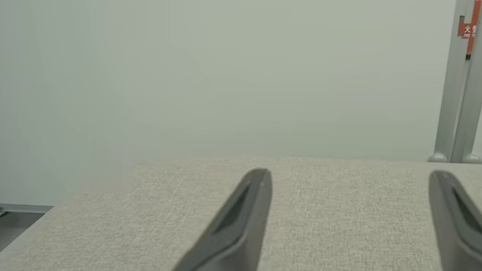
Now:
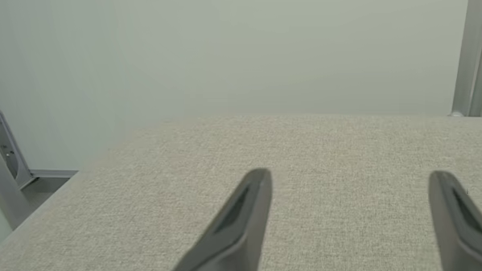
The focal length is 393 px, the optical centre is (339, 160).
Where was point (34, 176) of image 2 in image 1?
[2, 211]
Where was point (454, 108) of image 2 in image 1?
[436, 150]
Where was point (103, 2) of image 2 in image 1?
[84, 37]
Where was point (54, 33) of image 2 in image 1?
[32, 66]
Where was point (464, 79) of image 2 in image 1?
[446, 121]
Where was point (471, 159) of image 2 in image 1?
hidden
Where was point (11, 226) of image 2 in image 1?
out of view
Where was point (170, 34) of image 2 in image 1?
[152, 71]
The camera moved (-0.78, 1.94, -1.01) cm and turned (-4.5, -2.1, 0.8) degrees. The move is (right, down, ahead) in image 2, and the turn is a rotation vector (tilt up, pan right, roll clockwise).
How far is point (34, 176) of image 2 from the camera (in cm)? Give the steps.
In image 1: (2, 211)
Lens distortion: too large to triangulate
Estimated depth ≈ 93.2 cm
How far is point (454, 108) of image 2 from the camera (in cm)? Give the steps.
In image 1: (436, 150)
Lens distortion: small
Corrected for the turn = (436, 150) rotated by (4.5, 2.1, -0.8) degrees = (452, 117)
Disparity in y = 117 − 108 = 9 px, too small to triangulate
Estimated depth ≈ 78.5 cm
